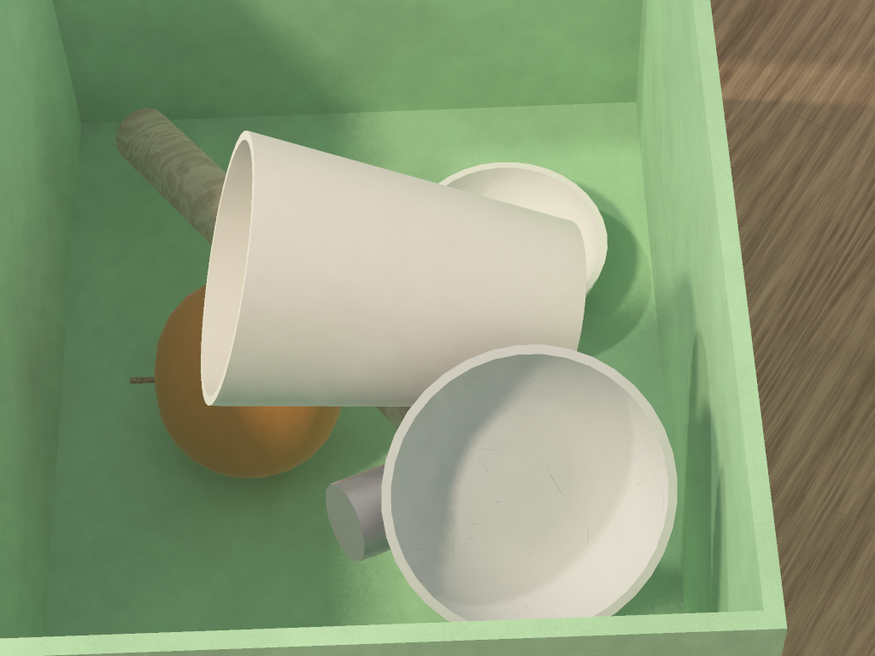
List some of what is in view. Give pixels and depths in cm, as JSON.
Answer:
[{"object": "cup", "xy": [371, 281], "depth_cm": 74.8}]

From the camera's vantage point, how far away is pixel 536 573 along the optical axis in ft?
2.54

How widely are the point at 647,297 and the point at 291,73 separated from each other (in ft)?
0.61

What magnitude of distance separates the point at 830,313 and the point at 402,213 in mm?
300

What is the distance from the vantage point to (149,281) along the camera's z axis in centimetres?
101.6

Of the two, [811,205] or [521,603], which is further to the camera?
[811,205]

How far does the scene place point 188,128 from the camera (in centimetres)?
106.3

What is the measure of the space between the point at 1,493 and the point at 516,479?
19.6 centimetres

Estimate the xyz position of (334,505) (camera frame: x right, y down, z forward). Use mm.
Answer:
(-34, 58, 776)

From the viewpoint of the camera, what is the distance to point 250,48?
102.8cm

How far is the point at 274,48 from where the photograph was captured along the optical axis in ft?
3.37

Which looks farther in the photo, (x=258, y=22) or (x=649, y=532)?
(x=258, y=22)

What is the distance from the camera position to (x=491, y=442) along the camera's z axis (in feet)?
2.53

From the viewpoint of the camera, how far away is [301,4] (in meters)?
1.01

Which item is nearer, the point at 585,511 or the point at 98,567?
the point at 585,511

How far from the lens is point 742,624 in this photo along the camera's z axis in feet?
2.21

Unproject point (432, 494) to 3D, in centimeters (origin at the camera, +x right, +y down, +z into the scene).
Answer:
(-0.2, 5.4, 76.7)

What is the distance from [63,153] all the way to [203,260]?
7.5cm
